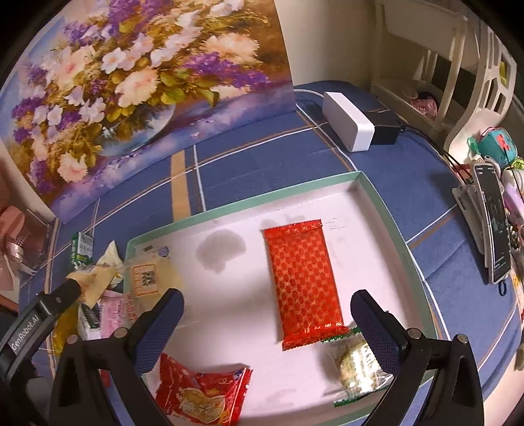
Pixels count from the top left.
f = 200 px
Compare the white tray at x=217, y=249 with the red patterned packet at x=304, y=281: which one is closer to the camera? It's the red patterned packet.
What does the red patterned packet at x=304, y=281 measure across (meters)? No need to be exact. The red patterned packet at x=304, y=281: about 0.05 m.
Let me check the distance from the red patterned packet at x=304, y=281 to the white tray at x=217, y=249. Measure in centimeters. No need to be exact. 10 cm
